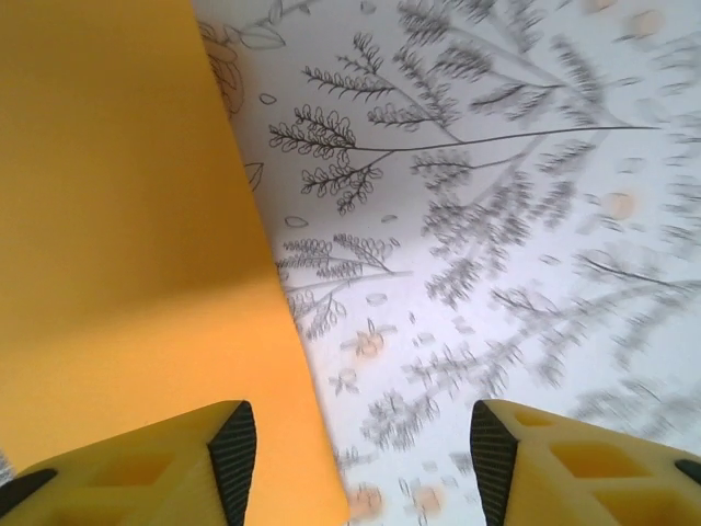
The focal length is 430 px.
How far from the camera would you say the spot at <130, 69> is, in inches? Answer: 4.5in
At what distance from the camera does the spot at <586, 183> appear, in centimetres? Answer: 14.0cm
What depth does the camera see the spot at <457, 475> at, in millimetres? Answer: 169mm
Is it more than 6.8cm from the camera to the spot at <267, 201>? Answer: yes
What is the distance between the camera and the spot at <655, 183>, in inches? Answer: 5.6in
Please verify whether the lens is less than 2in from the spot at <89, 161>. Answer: no
